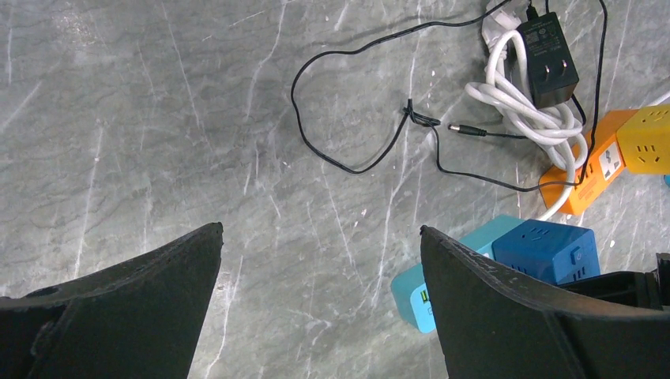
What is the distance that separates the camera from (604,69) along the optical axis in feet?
1.36

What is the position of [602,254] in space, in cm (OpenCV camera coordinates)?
(36.3, 8.5, 45.6)

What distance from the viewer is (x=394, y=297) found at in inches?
12.85

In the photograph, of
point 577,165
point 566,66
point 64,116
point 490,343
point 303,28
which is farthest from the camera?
point 577,165

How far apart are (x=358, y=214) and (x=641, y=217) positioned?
454 millimetres

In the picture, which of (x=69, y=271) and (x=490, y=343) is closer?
(x=490, y=343)

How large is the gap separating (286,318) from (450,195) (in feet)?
0.64

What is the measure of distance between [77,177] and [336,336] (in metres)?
0.24

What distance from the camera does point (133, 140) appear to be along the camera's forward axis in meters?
0.23

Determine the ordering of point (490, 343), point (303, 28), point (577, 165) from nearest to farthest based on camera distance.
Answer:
point (490, 343) < point (303, 28) < point (577, 165)

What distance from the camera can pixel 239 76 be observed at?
9.90 inches

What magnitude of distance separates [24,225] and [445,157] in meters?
0.33

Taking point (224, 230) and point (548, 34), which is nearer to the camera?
point (224, 230)

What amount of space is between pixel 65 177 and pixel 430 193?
11.42 inches

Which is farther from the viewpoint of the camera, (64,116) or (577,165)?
(577,165)

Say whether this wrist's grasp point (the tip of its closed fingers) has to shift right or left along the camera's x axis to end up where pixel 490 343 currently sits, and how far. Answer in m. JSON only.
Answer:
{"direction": "right", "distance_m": 0.044}

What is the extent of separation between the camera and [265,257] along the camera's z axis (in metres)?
0.28

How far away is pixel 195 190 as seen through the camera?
0.817ft

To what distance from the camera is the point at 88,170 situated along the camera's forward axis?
0.22m

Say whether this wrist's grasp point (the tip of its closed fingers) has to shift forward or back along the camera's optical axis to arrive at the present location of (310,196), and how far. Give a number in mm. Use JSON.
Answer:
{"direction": "forward", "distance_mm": 135}

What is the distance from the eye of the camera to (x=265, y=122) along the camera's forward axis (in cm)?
26.3

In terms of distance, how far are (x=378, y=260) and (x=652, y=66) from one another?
0.47m

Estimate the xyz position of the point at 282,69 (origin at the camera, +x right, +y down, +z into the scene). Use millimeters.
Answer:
(-40, -95, 263)

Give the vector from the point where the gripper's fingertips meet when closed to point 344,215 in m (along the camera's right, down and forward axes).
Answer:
(0.015, 0.004, 0.149)

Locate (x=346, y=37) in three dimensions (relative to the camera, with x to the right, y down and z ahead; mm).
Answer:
(10, -127, 280)

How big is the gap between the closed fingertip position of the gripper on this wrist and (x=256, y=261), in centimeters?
14.1

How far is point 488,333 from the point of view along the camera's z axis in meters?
0.08
